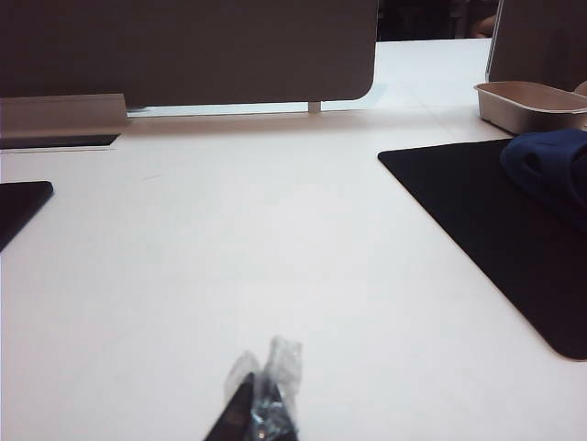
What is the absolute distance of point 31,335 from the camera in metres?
0.307

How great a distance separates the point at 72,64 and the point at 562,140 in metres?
0.713

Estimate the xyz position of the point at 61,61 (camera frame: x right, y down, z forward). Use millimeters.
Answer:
(-386, -257, 682)

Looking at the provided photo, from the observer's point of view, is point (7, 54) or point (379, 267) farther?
point (7, 54)

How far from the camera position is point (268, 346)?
29.3 cm

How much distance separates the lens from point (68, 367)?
0.282 meters

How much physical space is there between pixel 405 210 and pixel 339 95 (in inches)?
13.95

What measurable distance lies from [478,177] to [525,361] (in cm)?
27.7

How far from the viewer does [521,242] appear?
0.387 metres

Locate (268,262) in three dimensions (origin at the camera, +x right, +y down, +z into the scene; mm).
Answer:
(-28, 39, 376)

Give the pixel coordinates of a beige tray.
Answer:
[533, 107]

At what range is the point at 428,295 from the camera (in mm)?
333

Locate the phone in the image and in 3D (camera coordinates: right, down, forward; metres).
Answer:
(19, 207), at (-0.303, -0.013, 0.454)

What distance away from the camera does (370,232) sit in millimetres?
413

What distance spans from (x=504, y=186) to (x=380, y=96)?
0.418m

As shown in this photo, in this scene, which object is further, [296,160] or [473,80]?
[473,80]

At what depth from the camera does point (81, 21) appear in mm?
651

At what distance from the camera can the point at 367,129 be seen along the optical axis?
0.672m

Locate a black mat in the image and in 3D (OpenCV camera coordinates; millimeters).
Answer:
(495, 220), at (198, 2, 420)
